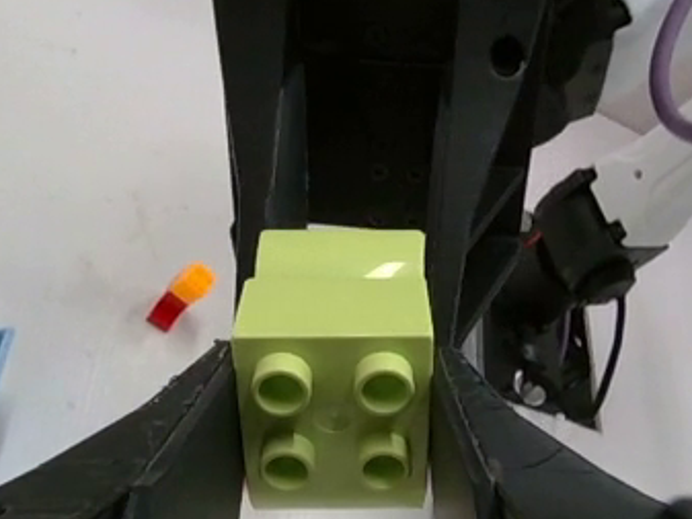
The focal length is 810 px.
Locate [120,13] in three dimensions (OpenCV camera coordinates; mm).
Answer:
(-174, -190, 626)

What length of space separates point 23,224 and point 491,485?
1.531 ft

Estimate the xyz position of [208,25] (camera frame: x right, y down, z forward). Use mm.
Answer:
(-113, -193, 669)

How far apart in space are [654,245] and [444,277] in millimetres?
422

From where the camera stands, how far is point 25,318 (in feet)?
1.529

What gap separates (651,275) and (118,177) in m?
0.535

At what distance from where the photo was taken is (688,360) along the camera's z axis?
0.760 meters

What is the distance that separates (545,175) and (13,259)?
51.2 centimetres

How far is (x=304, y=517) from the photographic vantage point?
48.6 cm

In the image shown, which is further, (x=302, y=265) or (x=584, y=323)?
(x=584, y=323)

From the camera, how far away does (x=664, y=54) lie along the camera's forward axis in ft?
1.078

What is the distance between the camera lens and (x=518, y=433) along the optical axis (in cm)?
9.8

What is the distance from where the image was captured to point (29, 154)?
0.523 m

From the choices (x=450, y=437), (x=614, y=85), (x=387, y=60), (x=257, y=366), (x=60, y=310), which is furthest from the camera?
(x=60, y=310)

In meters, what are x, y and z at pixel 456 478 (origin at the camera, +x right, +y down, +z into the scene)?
(0.014, 0.027, 0.099)

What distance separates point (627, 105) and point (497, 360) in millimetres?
422

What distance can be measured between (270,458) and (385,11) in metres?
0.114

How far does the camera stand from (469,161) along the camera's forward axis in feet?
0.566

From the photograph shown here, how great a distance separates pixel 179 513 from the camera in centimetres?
9.4

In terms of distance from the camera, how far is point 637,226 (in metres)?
0.537

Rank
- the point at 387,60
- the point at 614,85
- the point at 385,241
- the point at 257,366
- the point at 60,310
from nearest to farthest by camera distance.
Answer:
the point at 257,366 < the point at 385,241 < the point at 387,60 < the point at 614,85 < the point at 60,310

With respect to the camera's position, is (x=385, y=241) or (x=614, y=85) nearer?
(x=385, y=241)

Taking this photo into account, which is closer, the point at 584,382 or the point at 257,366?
the point at 257,366
